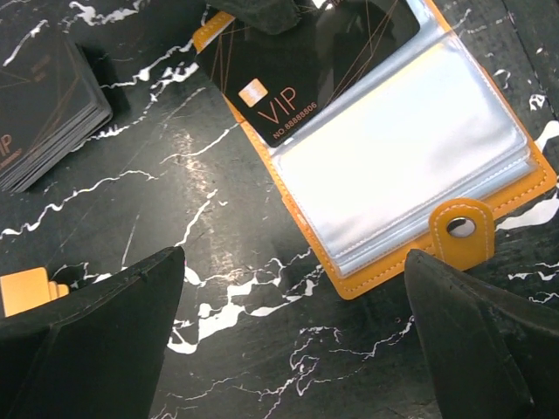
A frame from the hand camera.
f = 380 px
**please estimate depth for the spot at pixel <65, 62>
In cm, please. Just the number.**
21.2

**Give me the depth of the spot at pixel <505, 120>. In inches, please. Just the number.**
5.7

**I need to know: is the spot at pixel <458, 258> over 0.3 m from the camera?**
No.

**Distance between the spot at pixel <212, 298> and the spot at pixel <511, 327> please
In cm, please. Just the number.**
15.4

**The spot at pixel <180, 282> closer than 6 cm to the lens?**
No.

